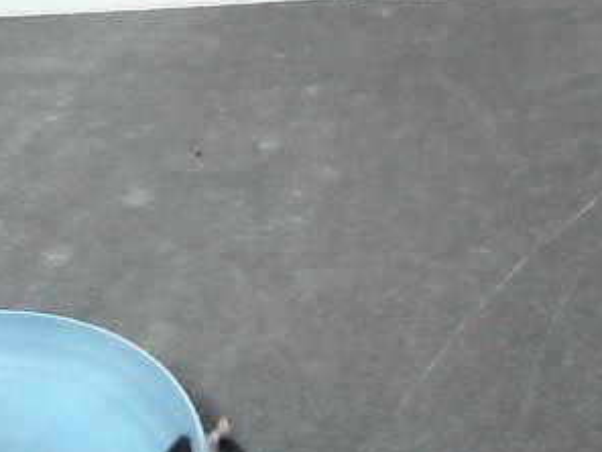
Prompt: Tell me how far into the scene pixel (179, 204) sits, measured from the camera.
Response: roughly 464 mm

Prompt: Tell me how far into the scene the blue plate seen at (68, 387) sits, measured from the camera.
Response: roughly 327 mm

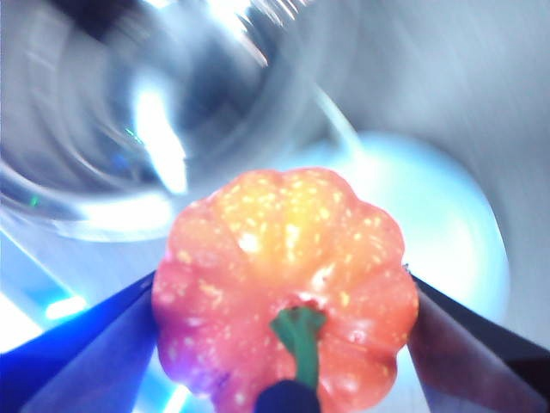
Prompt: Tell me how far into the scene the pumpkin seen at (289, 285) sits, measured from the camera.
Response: roughly 99 mm

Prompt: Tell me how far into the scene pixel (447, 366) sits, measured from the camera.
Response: roughly 106 mm

